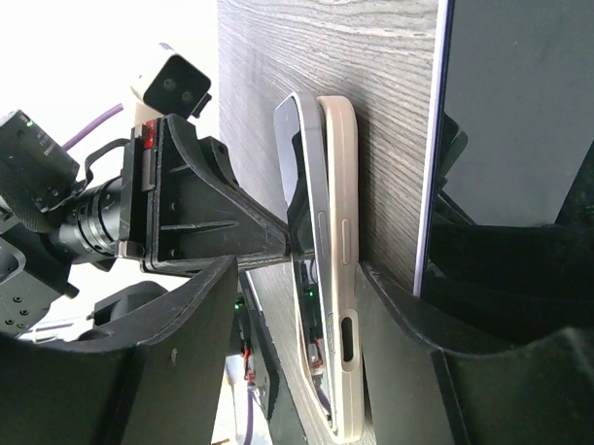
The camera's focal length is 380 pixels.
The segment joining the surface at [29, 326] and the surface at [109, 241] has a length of 0.103 m.
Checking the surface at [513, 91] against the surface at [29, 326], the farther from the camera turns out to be the surface at [29, 326].
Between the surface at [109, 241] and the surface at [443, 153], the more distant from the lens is the surface at [109, 241].
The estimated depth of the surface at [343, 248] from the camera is 0.142 m.
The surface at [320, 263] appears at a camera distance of 0.145 m.
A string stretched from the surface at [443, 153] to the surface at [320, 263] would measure 0.068 m.
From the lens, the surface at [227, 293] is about 0.128 m away.
